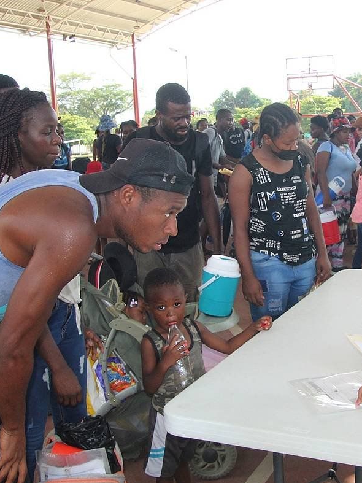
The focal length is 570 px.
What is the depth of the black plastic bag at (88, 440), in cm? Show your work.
Edge pixels: (56, 426), (122, 468)
True size ≈ 25.3 cm
Apparent size = sqrt((122 - 56)^2 + (468 - 426)^2) = 78 px
Distance = focal length * true size / apparent size = 570 * 25.3 / 78 = 184.9 cm
